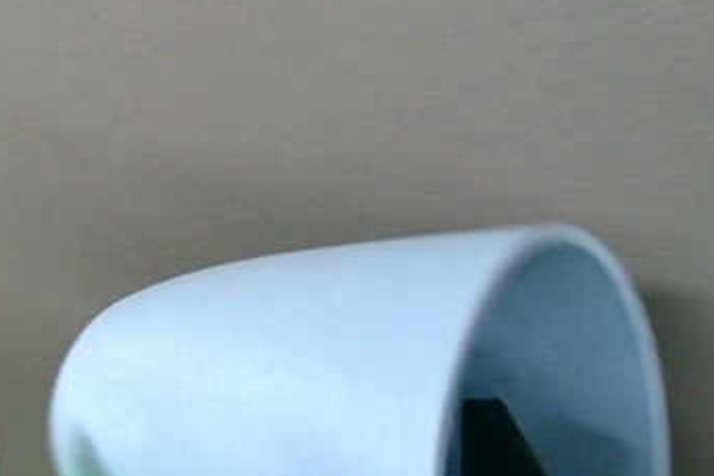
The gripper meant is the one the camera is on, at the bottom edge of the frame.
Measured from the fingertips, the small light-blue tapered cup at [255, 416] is 2 inches away.
